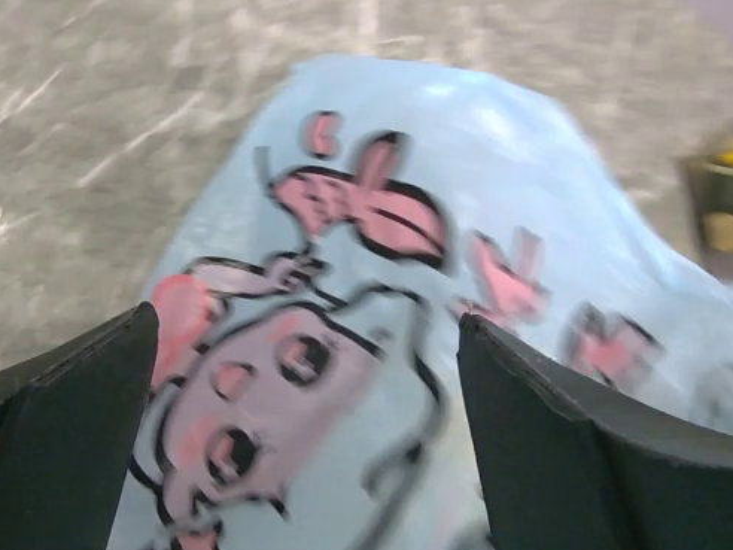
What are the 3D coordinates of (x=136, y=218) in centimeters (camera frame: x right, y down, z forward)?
(-11.7, -2.9, 28.8)

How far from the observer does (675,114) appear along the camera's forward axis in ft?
2.01

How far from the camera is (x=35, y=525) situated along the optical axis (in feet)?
0.29

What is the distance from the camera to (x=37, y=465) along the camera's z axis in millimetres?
89

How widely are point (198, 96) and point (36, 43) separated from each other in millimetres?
81

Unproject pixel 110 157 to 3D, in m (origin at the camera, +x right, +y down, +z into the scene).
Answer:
(-0.127, -0.059, 0.281)

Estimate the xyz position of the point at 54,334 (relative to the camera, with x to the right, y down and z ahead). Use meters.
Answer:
(-0.147, 0.028, 0.265)

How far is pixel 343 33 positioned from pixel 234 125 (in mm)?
102

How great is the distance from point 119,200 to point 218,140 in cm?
6.4

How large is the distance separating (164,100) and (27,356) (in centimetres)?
14.4

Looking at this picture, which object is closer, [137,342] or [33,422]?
[33,422]

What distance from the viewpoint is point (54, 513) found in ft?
0.31

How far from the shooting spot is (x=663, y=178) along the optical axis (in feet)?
1.96

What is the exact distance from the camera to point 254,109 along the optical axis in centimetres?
32.8

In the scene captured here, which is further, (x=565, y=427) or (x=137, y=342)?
(x=137, y=342)

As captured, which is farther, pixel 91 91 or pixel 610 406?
pixel 91 91

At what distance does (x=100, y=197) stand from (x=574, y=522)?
0.26 m

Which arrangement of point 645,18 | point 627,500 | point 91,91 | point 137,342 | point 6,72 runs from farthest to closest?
1. point 645,18
2. point 91,91
3. point 6,72
4. point 137,342
5. point 627,500

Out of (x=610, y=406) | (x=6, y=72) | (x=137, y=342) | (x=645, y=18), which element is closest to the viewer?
(x=610, y=406)

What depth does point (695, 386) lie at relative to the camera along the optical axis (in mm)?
235

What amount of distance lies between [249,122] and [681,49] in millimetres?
522

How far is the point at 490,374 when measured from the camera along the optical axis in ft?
0.40

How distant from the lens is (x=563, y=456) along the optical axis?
86 millimetres
